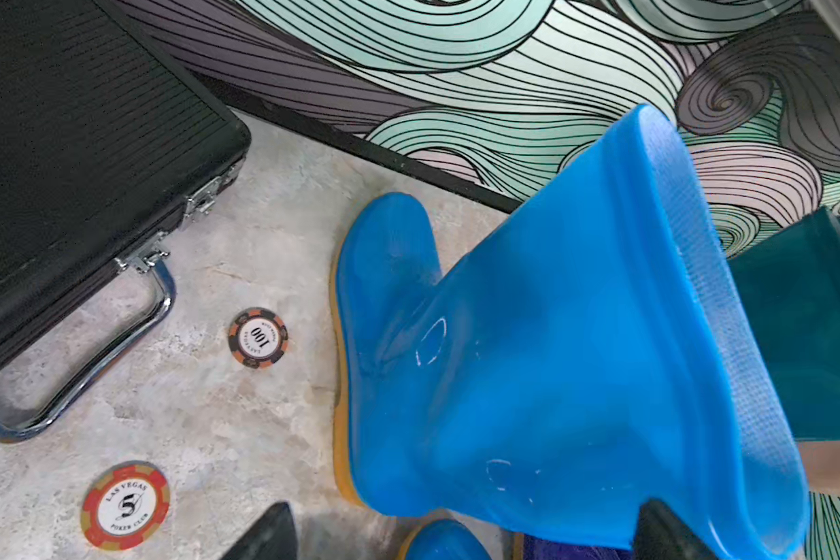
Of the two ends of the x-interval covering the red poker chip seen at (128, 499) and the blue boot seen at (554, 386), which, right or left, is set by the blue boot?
right
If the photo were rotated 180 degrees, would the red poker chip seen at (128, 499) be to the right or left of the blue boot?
right
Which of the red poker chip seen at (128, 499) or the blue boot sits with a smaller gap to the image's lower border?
the red poker chip
